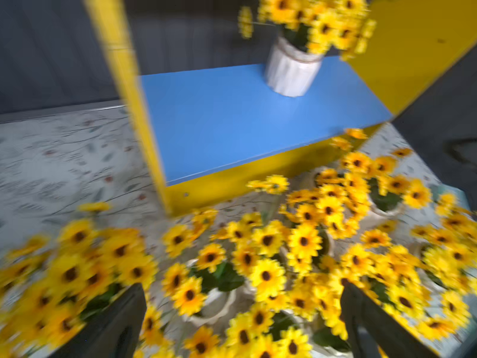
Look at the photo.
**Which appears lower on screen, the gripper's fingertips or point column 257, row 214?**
The gripper's fingertips

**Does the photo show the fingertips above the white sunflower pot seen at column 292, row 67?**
No

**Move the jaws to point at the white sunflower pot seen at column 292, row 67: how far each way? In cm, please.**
8.8cm to the right, 9.2cm up

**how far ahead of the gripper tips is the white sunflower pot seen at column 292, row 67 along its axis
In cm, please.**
Approx. 32.6cm

